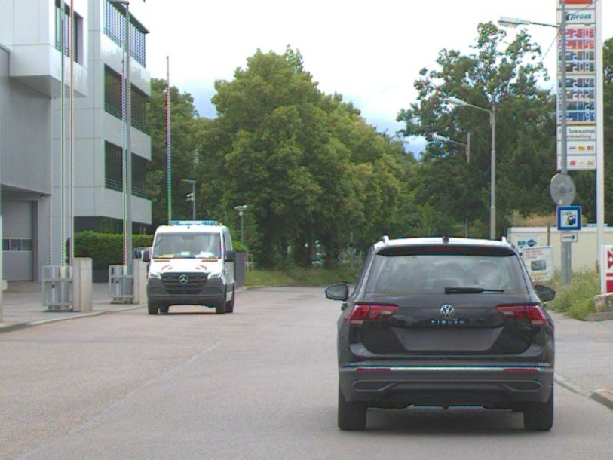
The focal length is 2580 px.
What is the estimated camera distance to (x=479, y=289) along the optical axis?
20380 mm

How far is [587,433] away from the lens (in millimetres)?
21682

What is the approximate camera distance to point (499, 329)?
20243 mm

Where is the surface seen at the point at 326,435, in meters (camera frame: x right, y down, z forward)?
(0.16, 1.69, 21.36)

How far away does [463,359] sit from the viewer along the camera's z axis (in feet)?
66.3

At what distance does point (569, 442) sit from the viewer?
2082 cm

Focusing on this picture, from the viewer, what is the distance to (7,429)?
22233 mm

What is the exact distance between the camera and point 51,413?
24441 millimetres

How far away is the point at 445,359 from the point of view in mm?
20320

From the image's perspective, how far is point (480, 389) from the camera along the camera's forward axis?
66.5ft
